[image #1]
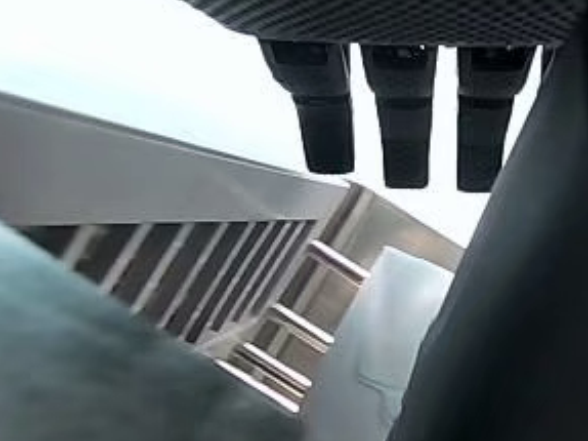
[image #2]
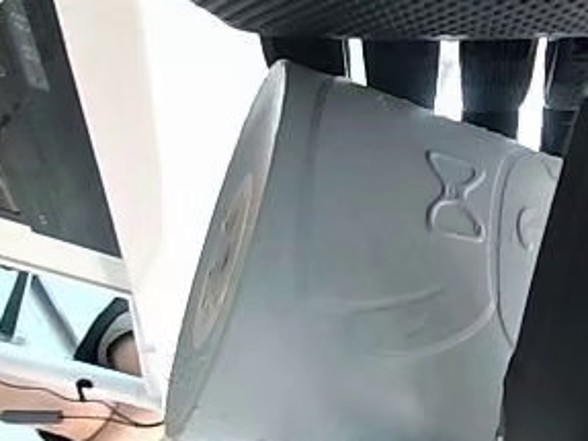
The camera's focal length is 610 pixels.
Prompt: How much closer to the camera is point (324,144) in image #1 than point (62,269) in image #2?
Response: 24.7 inches

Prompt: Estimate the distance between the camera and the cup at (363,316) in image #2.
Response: 3.6 inches

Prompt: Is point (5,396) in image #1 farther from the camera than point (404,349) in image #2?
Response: no

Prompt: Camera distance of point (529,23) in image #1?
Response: 2.7 inches

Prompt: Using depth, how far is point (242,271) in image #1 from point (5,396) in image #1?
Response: 6.0 inches

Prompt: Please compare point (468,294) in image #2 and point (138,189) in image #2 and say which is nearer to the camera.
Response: point (468,294) in image #2

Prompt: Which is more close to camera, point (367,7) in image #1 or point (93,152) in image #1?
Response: point (367,7) in image #1

